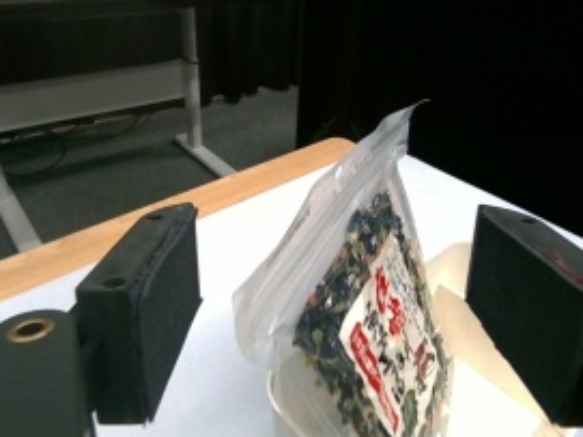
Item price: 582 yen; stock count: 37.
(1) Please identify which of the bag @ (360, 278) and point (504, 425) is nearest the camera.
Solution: The bag @ (360, 278).
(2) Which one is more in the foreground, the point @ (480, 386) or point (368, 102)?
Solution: The point @ (480, 386).
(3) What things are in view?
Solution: A clear bag of dark dried flakes in a pale container, a white-topped table with a wooden edge, black gripper fingers, and metal furniture legs behind.
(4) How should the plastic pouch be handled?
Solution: Grip it gently around its filled part and lift it slowly, so the thin plastic doesn't tear and the dry contents aren't crushed.
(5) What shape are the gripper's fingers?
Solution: They are blocky and roughly rectangular.
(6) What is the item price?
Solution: 582 yen
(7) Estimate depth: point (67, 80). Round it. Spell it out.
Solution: One hundred fifty-nine centimetres.
